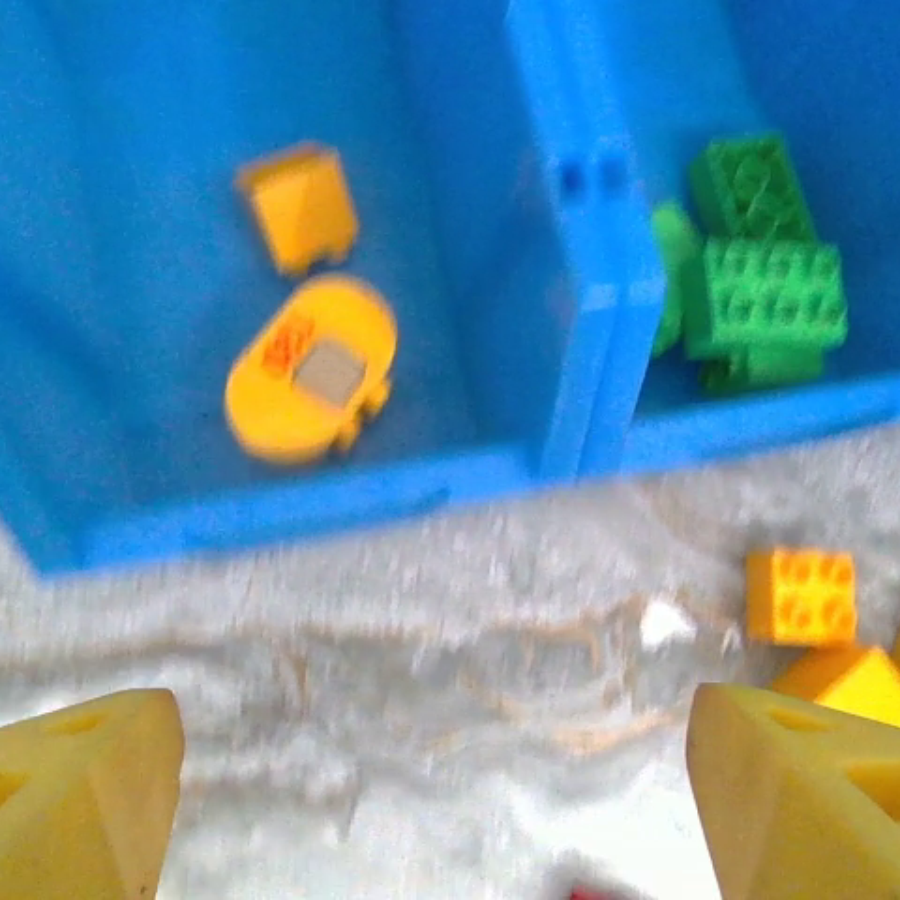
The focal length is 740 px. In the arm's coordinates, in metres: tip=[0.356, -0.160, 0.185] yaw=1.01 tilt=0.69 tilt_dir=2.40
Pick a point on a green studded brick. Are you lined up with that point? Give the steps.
Green studded brick: at (677, 235)
Spot straight below the gripper: (360, 662)
Gap right in the image: about 0.108 m
Gap up in the image: about 0.148 m
Image right, in the arm's axes = (cos(yaw), sin(yaw)) = (cos(1.01), sin(1.01)) = (0.532, 0.847)
Image up, in the arm's axes = (-sin(yaw), cos(yaw)) = (-0.847, 0.532)
Move = gap right * image right + gap up * image up = 0.108 * (0.532, 0.847) + 0.148 * (-0.847, 0.532) = (-0.068, 0.170) m
Goal = tip + move = (0.356, -0.160) + (-0.068, 0.170) = (0.288, 0.010) m
Distance to move = sqrt((-0.068)^2 + 0.170^2) = 0.183 m
Lined up (within 0.02 m)? 0.183 >= 0.02, so no
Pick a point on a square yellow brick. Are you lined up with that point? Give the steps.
Square yellow brick: at (297, 192)
Spot straight below the gripper: (360, 662)
Gap right in the image: about -0.026 m
Gap up in the image: about 0.156 m
Image right, in the arm's axes = (cos(yaw), sin(yaw)) = (cos(1.01), sin(1.01)) = (0.532, 0.847)
Image up, in the arm's axes = (-sin(yaw), cos(yaw)) = (-0.847, 0.532)
Move = gap right * image right + gap up * image up = -0.026 * (0.532, 0.847) + 0.156 * (-0.847, 0.532) = (-0.146, 0.061) m
Goal = tip + move = (0.356, -0.160) + (-0.146, 0.061) = (0.210, -0.099) m
Distance to move = sqrt((-0.146)^2 + 0.061^2) = 0.158 m
Lined up (within 0.02 m)? 0.158 >= 0.02, so no
